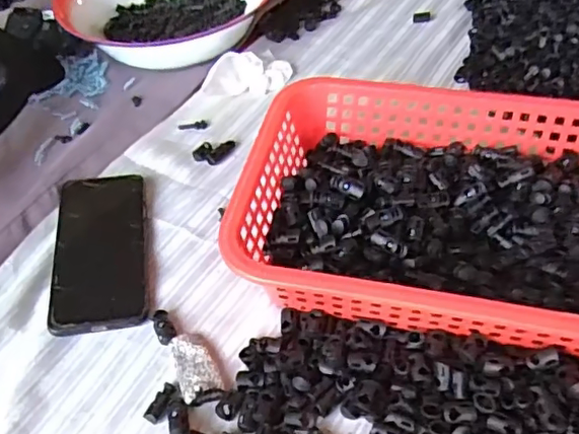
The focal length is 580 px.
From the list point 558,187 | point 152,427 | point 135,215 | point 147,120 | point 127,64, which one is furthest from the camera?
point 127,64

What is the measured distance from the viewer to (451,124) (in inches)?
19.34

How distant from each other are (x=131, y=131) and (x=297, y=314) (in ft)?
0.913

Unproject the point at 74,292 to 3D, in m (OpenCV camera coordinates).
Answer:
(-0.167, 0.059, 0.447)

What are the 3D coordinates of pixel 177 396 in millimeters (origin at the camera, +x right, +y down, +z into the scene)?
(-76, 123, 394)

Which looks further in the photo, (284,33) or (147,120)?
(284,33)

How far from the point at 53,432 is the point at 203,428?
103 mm

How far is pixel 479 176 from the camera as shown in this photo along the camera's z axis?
1.502ft

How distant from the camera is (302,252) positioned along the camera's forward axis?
42.3 cm

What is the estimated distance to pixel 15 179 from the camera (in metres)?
0.542

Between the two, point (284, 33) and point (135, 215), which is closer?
point (135, 215)

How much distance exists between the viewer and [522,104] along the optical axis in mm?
472

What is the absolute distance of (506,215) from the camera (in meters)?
0.439

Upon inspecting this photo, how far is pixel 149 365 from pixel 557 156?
0.361 metres

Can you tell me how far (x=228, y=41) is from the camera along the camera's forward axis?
2.217 ft

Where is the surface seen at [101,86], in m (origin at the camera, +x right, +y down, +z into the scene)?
(-0.209, -0.145, 0.641)

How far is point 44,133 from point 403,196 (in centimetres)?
37.4

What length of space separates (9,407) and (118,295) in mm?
107

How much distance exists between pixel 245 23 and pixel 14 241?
1.215ft

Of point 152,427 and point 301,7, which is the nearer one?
point 152,427

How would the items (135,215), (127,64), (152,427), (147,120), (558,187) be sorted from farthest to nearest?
(127,64), (147,120), (135,215), (558,187), (152,427)

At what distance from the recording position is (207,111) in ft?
1.978

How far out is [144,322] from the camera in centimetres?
43.6
